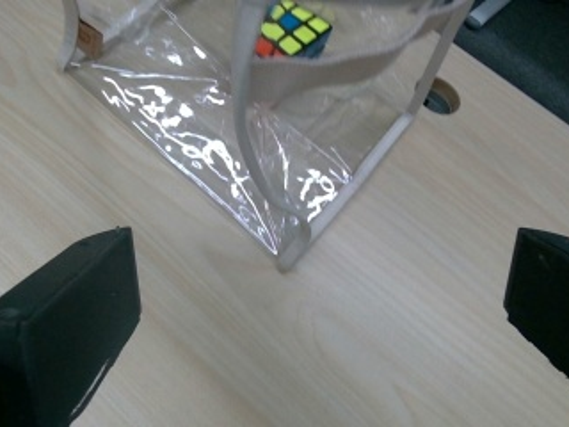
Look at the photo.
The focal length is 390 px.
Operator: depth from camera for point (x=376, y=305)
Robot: Around 11.1 inches.
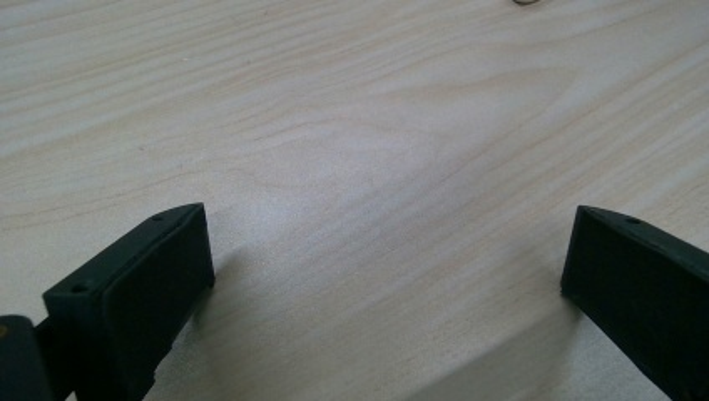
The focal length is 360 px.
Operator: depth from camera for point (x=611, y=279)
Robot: Around 2.8 inches.
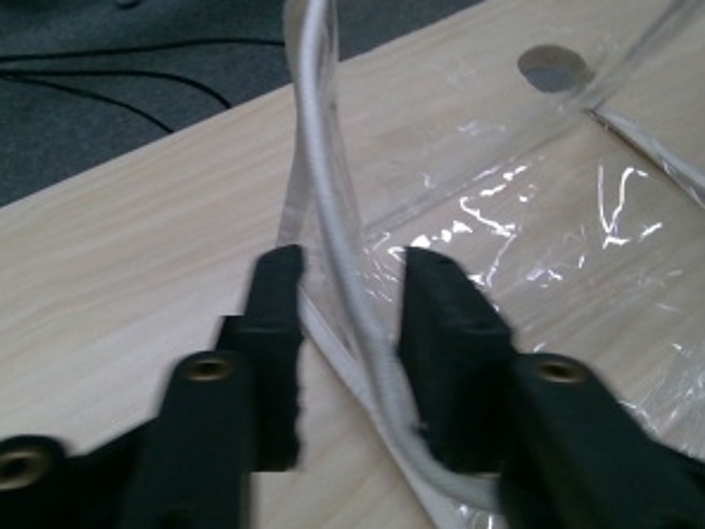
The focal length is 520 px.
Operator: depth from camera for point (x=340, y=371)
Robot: Around 10.5 inches.
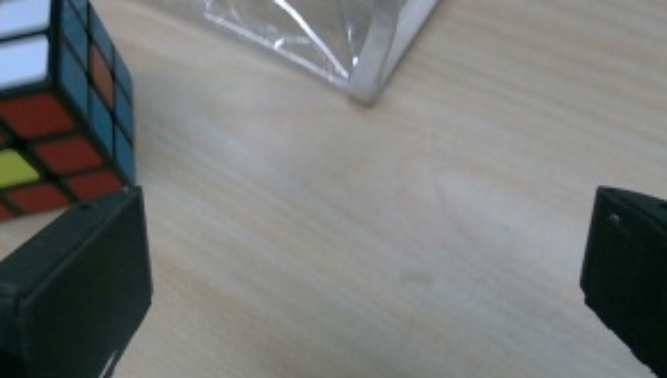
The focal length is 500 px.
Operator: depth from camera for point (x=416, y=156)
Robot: Around 6.8 inches.
